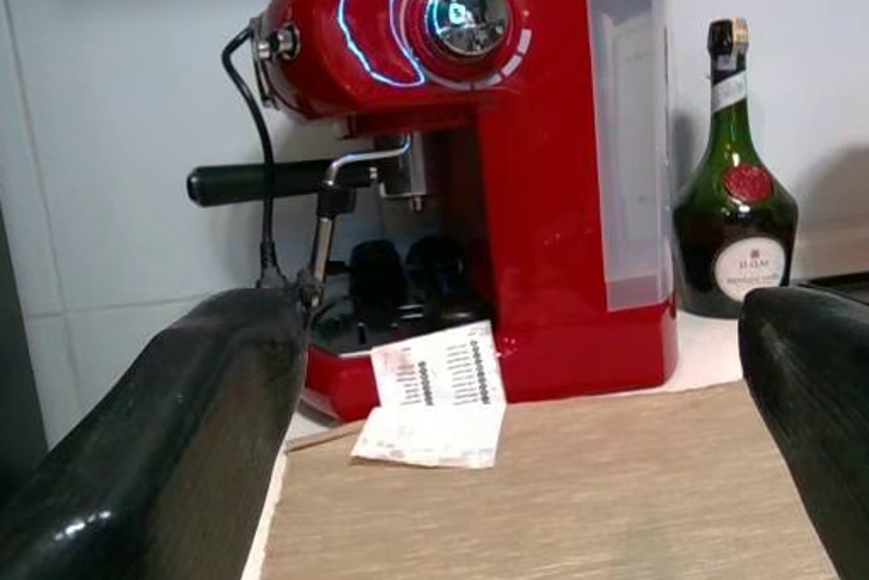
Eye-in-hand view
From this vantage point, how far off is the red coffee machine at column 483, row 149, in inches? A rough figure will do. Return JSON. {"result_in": 16}
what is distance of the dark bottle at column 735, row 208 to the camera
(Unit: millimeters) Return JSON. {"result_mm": 540}
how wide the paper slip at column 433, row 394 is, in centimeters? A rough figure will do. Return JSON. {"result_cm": 8}
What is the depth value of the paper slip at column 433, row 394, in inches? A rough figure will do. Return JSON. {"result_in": 16}
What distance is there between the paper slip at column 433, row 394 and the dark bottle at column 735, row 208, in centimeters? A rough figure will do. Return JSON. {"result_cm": 29}
